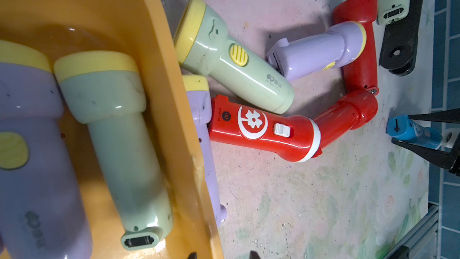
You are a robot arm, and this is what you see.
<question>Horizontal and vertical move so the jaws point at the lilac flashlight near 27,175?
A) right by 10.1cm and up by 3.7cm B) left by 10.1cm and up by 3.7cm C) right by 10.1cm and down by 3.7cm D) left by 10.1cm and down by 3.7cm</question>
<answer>B) left by 10.1cm and up by 3.7cm</answer>
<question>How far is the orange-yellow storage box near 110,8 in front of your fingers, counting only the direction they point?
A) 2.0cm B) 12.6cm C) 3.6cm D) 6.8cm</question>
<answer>D) 6.8cm</answer>
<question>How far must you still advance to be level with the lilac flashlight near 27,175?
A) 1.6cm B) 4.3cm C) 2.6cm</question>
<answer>A) 1.6cm</answer>
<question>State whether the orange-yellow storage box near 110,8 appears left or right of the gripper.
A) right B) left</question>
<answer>B) left</answer>
